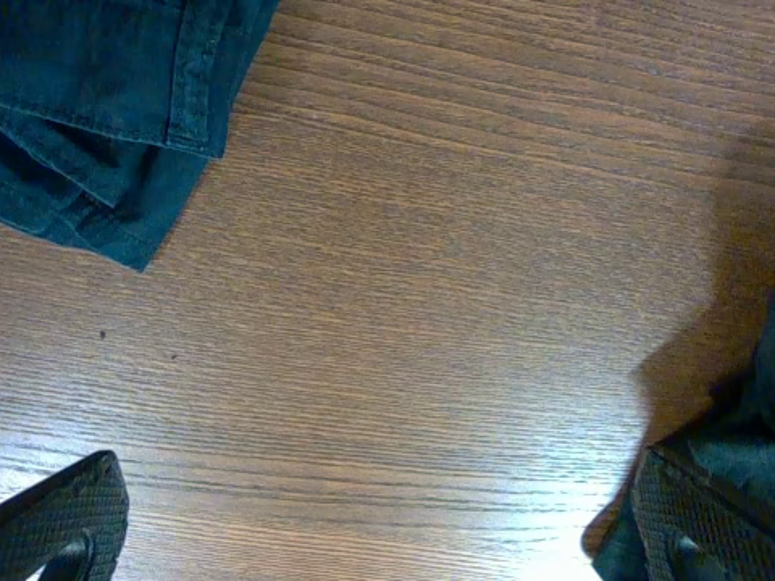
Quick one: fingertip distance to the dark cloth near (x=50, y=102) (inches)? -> 6.0in.
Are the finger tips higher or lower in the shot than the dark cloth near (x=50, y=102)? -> Lower.
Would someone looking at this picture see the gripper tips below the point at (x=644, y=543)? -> No.
